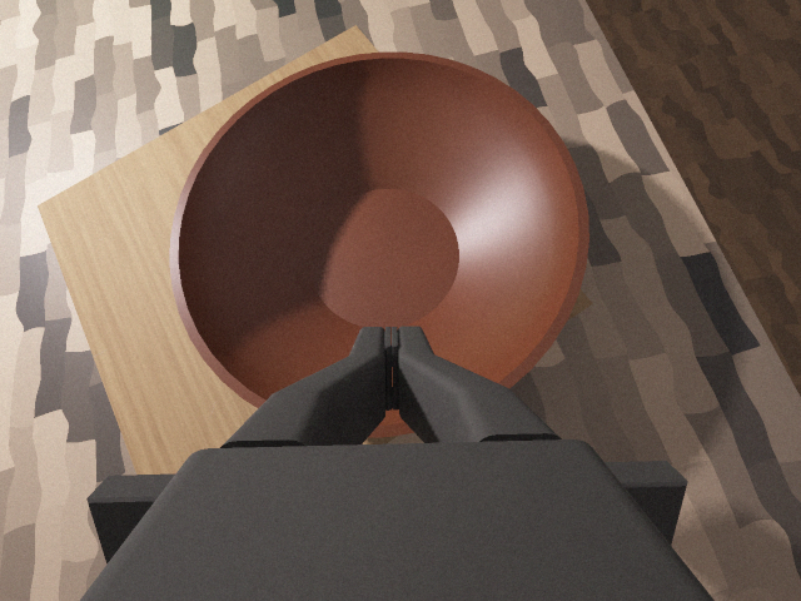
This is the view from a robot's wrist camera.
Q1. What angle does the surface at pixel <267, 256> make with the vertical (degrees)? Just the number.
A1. 51

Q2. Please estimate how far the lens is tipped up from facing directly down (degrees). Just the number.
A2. 16

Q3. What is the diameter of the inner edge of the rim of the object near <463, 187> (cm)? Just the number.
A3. 19

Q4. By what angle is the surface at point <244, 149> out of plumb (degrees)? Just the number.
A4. 36

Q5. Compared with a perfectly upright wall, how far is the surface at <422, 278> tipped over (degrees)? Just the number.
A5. 90

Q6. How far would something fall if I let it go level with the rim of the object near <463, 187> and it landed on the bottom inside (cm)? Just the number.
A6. 5

